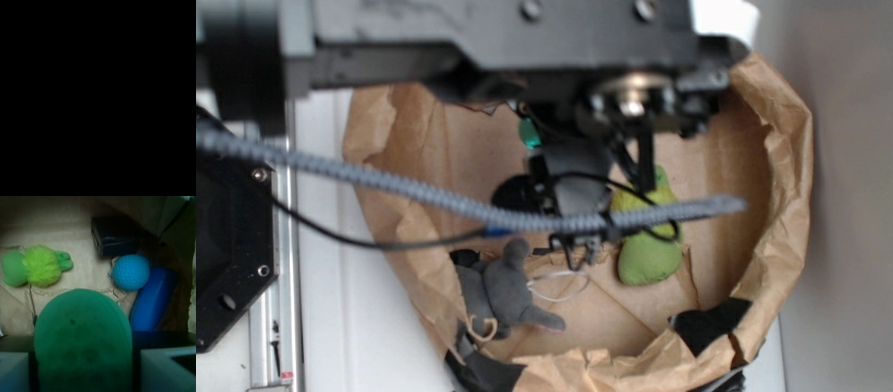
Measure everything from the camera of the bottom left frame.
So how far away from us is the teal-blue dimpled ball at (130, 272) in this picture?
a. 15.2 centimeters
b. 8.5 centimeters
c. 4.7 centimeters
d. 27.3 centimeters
a
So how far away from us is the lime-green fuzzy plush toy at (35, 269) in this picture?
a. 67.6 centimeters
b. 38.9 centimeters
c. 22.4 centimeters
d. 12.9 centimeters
d
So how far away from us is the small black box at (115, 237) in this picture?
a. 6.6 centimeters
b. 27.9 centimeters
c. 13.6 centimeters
c
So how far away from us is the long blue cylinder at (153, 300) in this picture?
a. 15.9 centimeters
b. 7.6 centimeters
a
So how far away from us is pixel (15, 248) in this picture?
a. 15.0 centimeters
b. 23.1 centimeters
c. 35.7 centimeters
a
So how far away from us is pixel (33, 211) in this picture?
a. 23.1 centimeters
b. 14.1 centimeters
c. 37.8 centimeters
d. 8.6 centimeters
b
